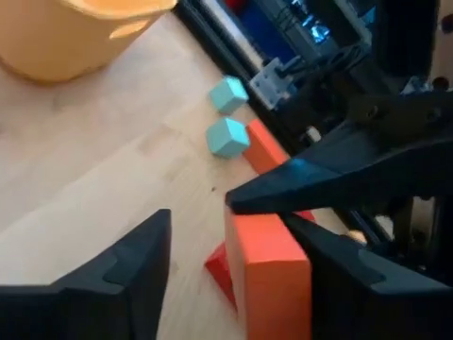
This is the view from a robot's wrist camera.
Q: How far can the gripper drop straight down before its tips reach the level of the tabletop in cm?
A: approx. 10.7 cm
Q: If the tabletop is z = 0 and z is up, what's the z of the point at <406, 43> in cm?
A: approx. 18.0 cm
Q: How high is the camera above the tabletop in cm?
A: approx. 17.7 cm
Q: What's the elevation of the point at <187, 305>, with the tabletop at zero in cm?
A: approx. 0.0 cm
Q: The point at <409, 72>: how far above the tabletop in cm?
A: approx. 17.5 cm
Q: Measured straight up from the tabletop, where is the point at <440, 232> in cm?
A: approx. 15.6 cm
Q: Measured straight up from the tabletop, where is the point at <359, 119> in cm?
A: approx. 15.3 cm
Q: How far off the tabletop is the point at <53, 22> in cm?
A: approx. 6.2 cm
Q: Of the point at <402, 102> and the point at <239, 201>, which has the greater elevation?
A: the point at <402, 102>
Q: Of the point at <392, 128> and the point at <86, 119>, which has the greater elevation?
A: the point at <392, 128>
